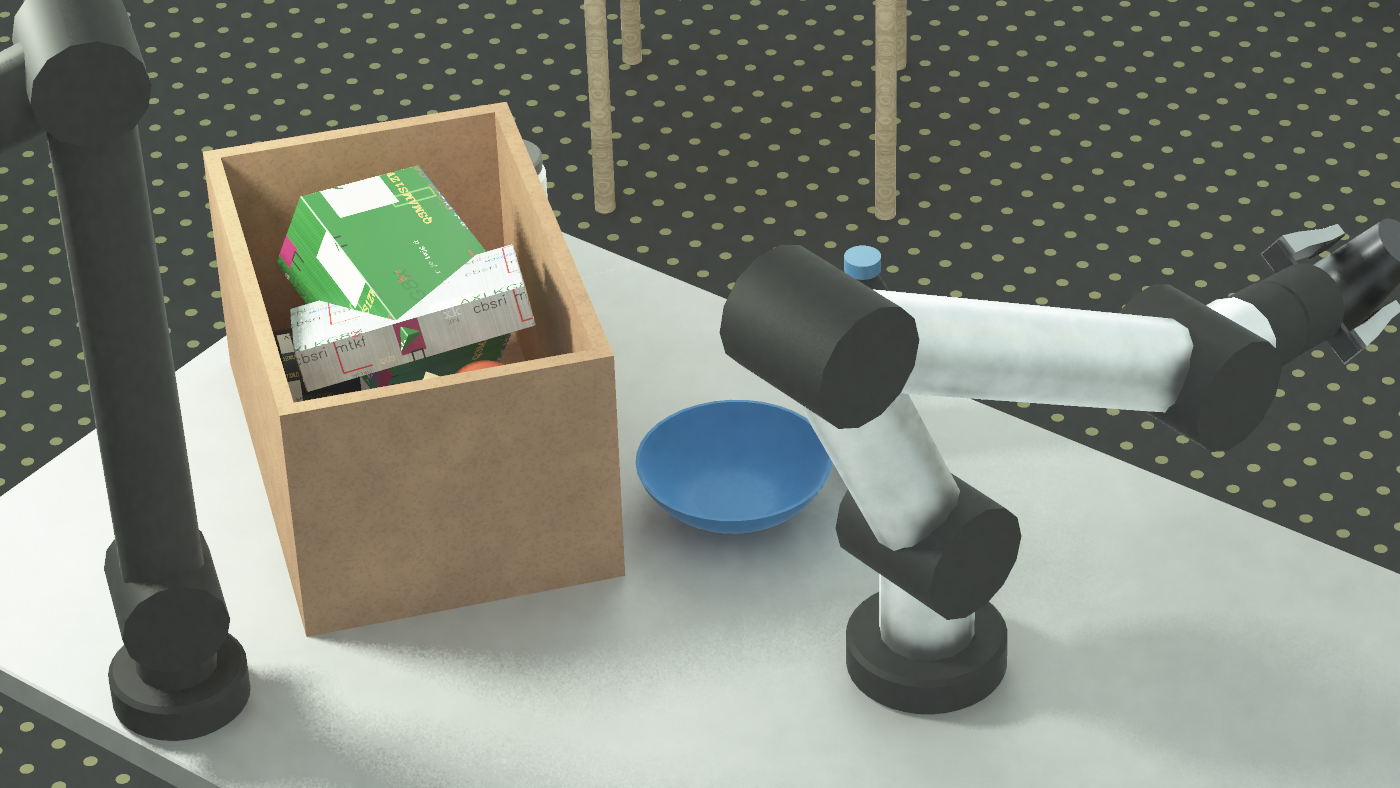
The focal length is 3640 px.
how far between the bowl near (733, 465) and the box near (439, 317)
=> 0.31 m
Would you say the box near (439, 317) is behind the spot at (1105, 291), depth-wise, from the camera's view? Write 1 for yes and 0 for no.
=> 0
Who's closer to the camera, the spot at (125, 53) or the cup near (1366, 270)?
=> the spot at (125, 53)
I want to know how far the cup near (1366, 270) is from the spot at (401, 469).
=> 0.81 m
